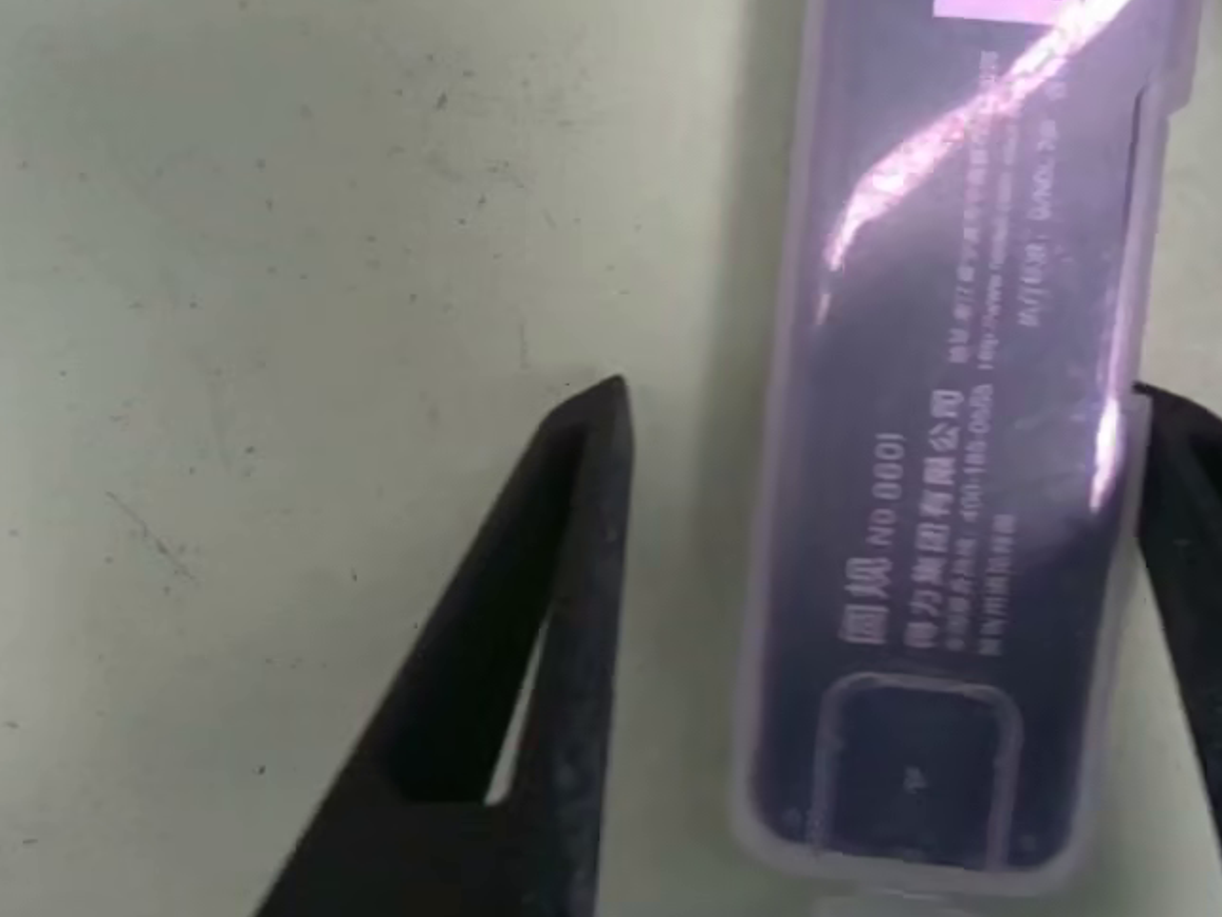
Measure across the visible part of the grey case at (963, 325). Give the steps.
Real size ≈ 3.4 cm
Endpoints: (780, 308), (1143, 343)
Apparent size = √((1143 - 780)² + (343 - 308)²) = 365 px
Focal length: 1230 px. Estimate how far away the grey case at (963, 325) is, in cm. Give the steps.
Distance from the camera = focal length · real size / apparent size = 1230 · 3.4 / 365 = 11.5 cm
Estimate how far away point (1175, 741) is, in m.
0.130
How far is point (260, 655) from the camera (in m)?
0.136
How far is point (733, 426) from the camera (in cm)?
12.9
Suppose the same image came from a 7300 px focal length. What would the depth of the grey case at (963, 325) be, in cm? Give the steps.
Distance from the camera = focal length · real size / apparent size = 7300 · 3.4 / 365 = 68.0 cm
